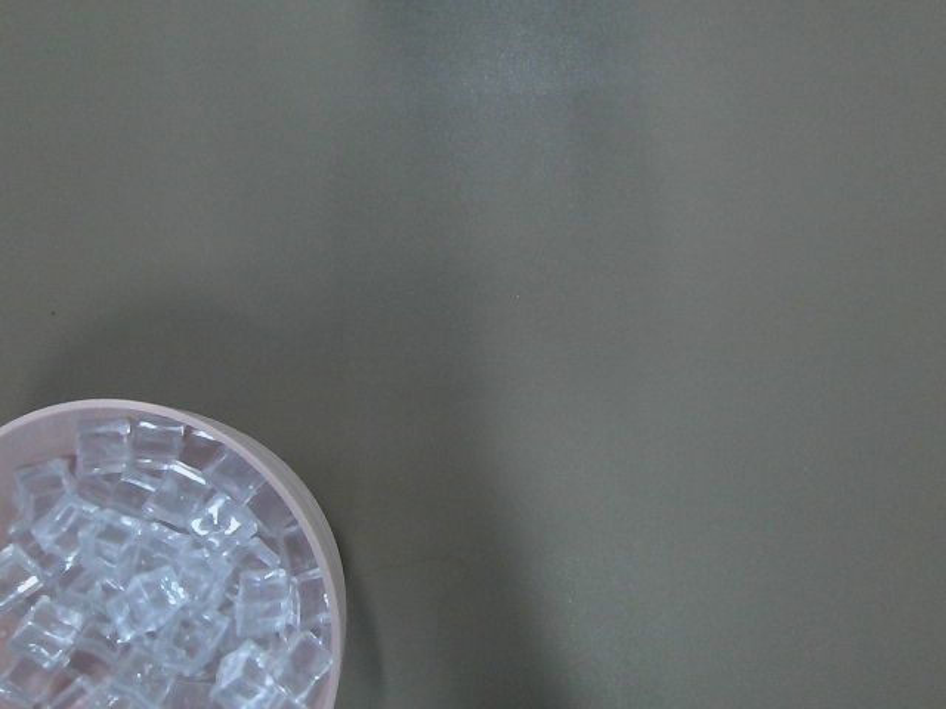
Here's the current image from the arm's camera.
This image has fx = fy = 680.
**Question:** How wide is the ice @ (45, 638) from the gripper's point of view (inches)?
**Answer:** That'd be about 1in.

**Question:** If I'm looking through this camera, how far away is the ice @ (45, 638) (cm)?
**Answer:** It's roughly 33cm from the lens.

